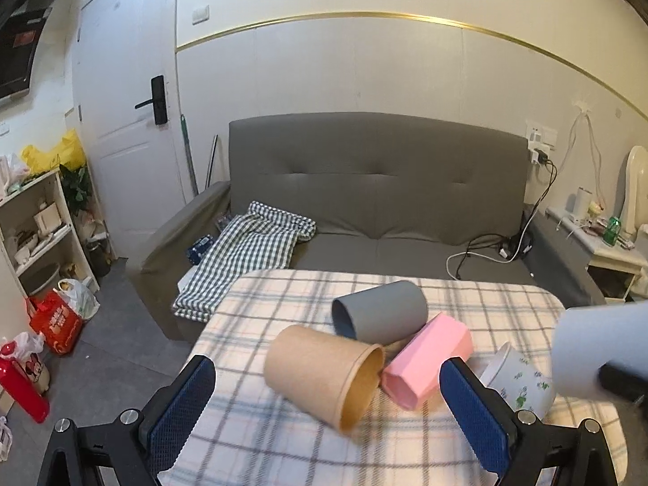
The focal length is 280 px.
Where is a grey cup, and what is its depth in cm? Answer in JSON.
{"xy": [385, 314], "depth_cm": 29.0}
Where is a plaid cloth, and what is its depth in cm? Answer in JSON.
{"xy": [258, 239], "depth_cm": 85.6}
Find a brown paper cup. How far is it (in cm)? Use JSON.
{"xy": [327, 375], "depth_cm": 20.9}
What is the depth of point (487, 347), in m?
0.31
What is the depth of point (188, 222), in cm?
84.6
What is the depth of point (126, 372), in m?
0.85
